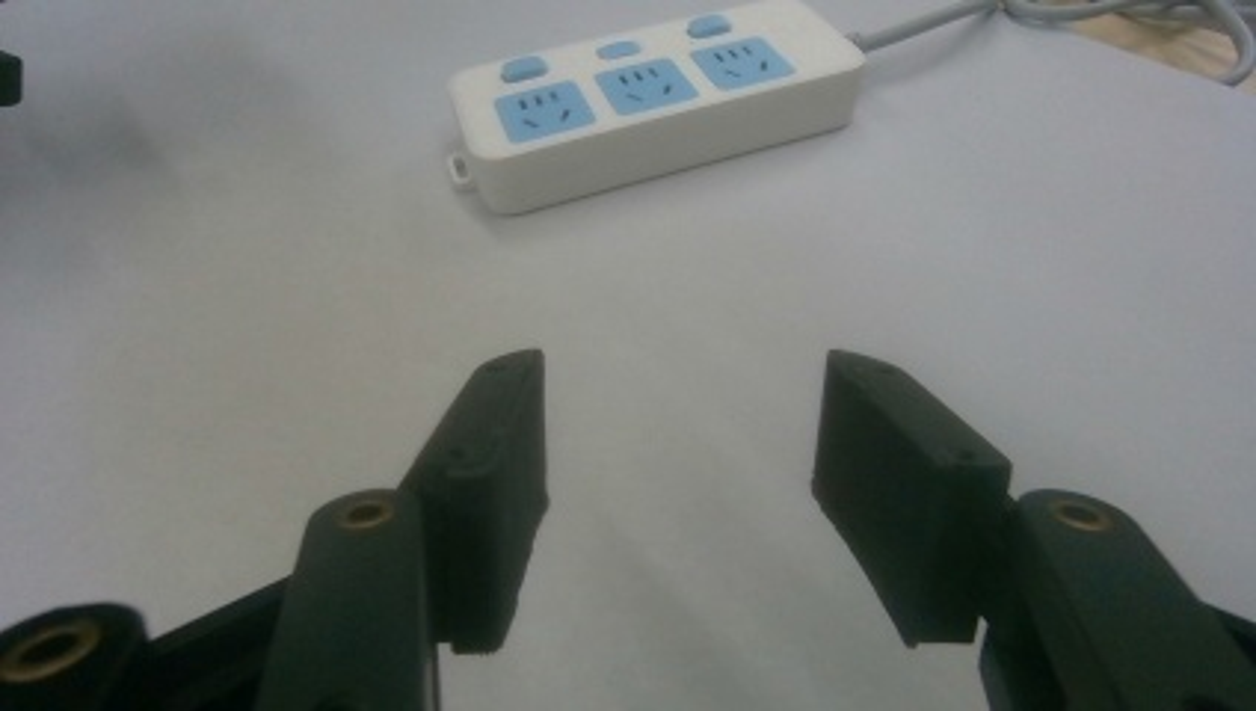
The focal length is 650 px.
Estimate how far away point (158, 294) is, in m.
0.241
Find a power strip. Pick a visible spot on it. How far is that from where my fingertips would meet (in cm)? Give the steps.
Where the fingertips would meet: at (677, 392), depth ≈ 11.2 cm
Power strip: at (662, 99), depth ≈ 25.0 cm
Ahead = object depth - fingertip depth = 25.0 - 11.2 = 13.8 cm
Right of the fingertips ≈ 0.5 cm
Down from the fingertips ≈ -10.6 cm
Straight-line distance = √(ahead² + right² + down²) = √(13.8² + 0.5² + (-10.6)²) = 17.4 cm
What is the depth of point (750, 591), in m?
0.165
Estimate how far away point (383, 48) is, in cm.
34.7
